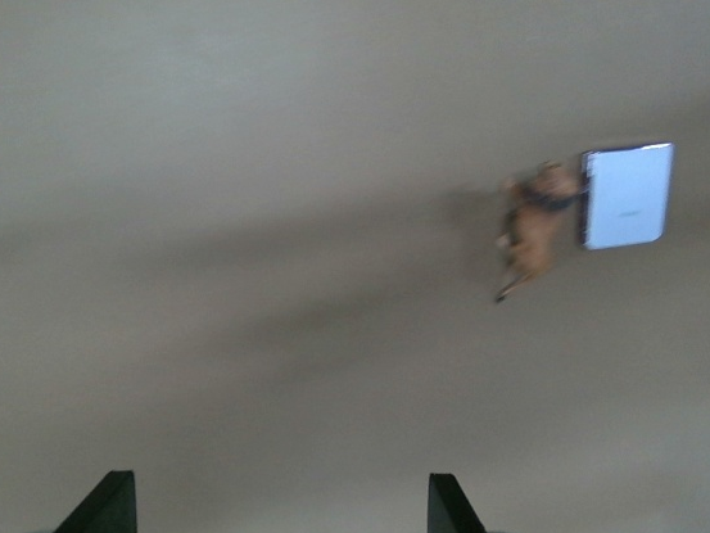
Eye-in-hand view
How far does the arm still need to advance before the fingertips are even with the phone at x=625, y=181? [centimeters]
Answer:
approximately 27.7 cm
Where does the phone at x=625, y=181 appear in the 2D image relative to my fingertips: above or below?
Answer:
above
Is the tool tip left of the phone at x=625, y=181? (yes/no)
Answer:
yes
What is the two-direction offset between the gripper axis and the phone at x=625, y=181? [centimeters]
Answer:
27.9 cm right, 13.7 cm up
